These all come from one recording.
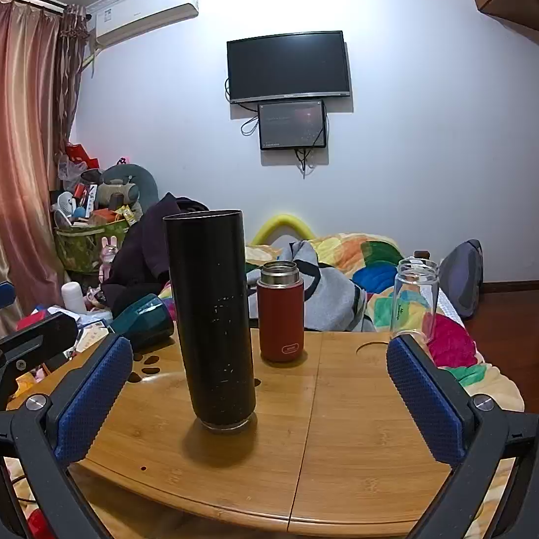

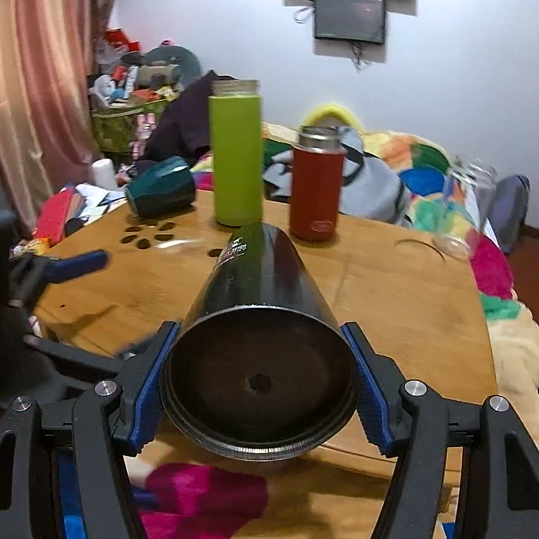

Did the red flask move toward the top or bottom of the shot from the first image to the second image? Top
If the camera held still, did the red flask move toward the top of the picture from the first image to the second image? Yes
